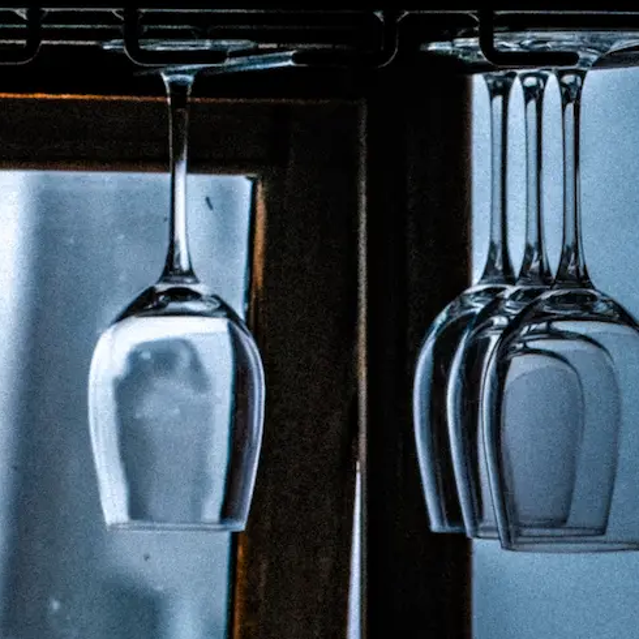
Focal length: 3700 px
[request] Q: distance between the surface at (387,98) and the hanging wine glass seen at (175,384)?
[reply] Roughly 0.36 metres.
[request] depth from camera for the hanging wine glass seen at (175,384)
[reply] Roughly 1.47 metres.
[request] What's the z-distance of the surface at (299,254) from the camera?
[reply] Roughly 1.79 metres.
